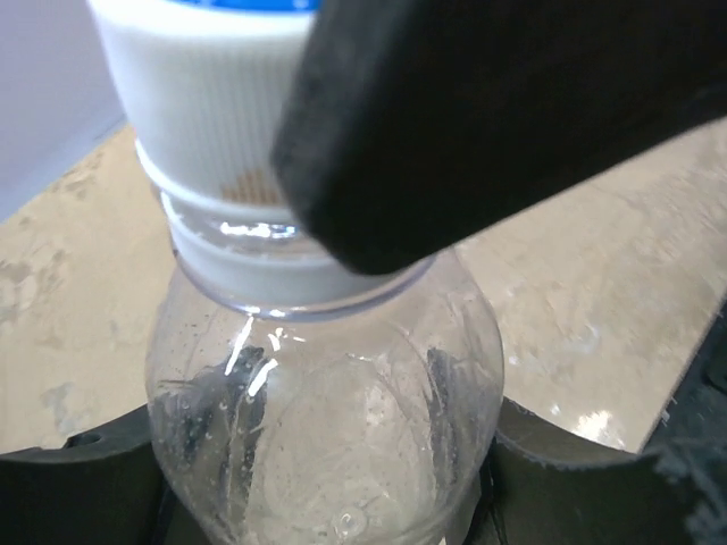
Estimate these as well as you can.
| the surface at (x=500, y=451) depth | 7.0 centimetres |
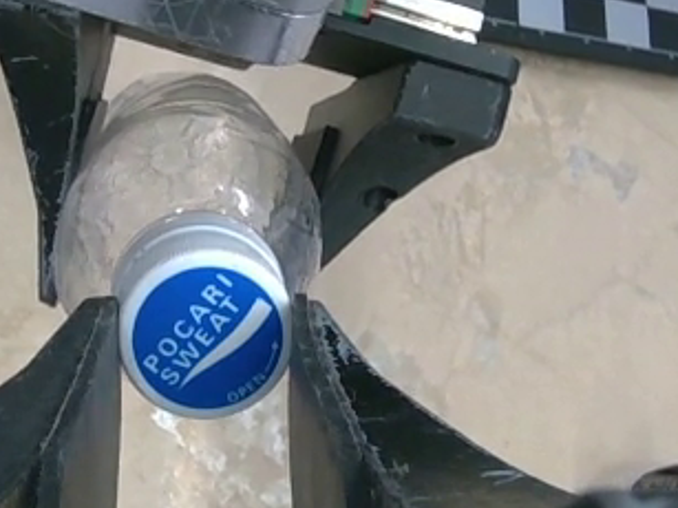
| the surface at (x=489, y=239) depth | 60.6 centimetres |
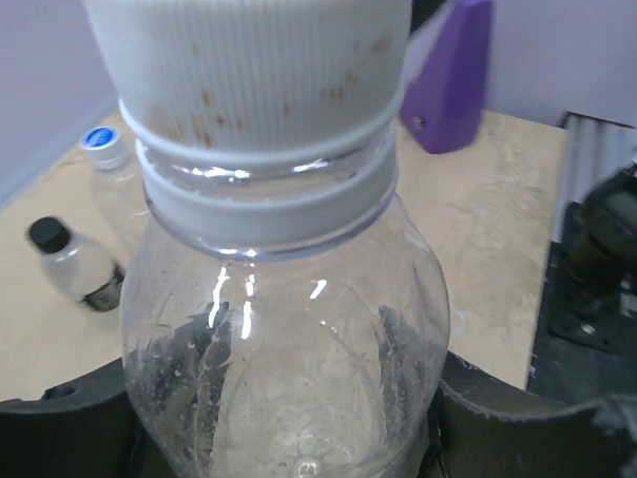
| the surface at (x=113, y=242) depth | 53.7 centimetres |
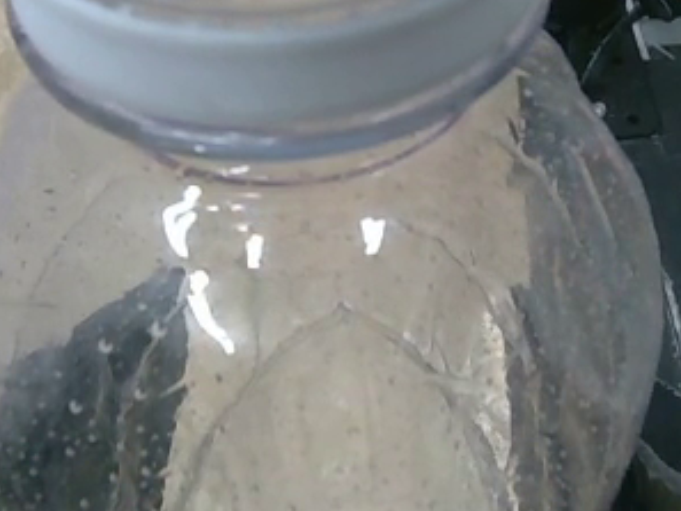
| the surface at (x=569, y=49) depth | 49.6 centimetres |
